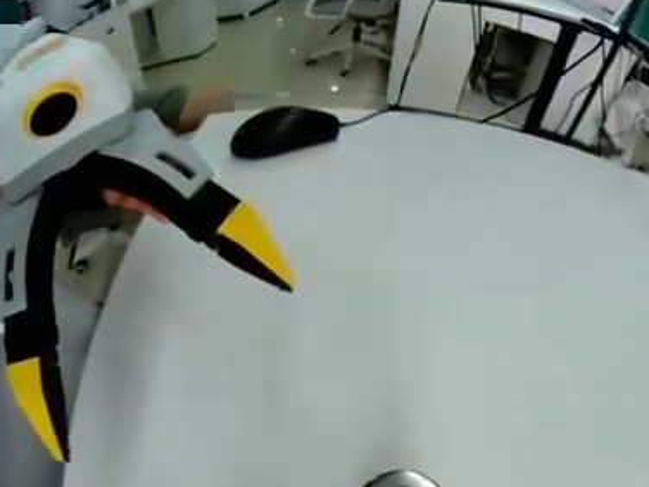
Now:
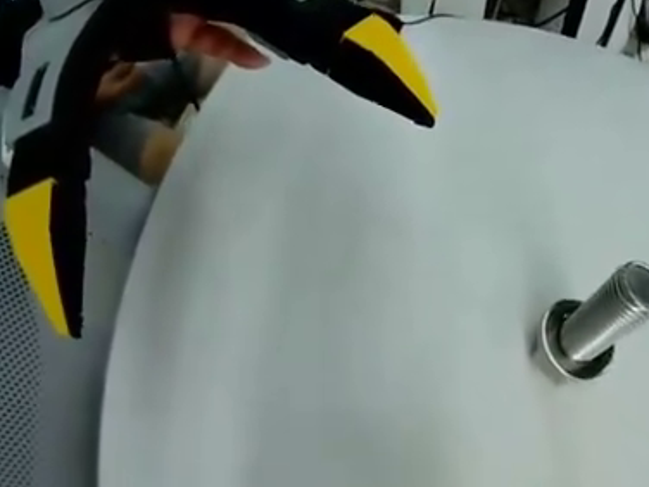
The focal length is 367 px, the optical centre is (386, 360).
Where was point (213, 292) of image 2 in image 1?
[137, 430]
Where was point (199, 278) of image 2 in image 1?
[128, 415]
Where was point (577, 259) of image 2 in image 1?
[426, 432]
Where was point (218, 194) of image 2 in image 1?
[144, 334]
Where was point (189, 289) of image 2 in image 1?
[121, 422]
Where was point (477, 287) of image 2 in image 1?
[326, 458]
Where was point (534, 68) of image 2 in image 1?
[461, 187]
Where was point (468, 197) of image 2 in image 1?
[338, 368]
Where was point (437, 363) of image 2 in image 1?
out of view
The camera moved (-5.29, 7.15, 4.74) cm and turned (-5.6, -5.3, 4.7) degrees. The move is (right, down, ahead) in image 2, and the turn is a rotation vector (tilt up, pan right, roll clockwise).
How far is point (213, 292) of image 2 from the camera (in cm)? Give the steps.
Same point in image 1: (137, 430)
Lens distortion: too large to triangulate
Depth by eye ~ 16.5 cm
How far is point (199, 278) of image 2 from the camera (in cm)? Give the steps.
Same point in image 1: (128, 415)
Lens distortion: too large to triangulate
Depth by eye ~ 16.8 cm
